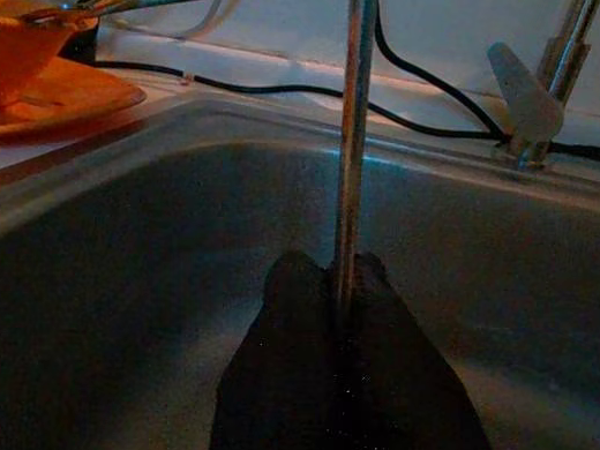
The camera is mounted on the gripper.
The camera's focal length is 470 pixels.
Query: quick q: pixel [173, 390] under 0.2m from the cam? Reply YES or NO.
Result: NO
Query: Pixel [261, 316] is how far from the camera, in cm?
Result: 7.4
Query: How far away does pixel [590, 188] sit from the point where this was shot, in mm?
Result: 321
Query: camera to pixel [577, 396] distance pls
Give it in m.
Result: 0.346
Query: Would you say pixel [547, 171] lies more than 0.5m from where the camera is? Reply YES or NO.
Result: NO
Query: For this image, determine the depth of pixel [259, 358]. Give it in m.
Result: 0.065
